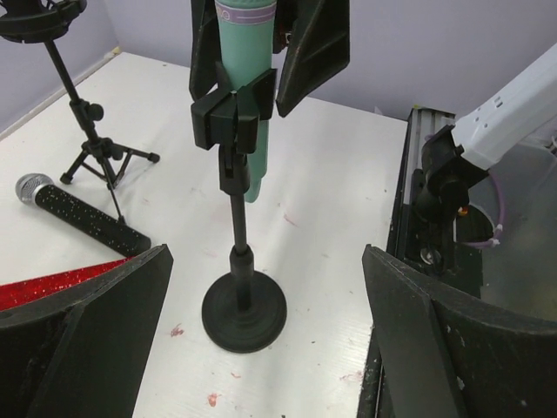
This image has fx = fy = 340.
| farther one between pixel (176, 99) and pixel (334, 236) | pixel (176, 99) |
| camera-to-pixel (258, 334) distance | 42.1 cm |
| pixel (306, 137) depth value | 67.3 cm |
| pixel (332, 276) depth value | 48.7 cm |
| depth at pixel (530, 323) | 6.6 cm |
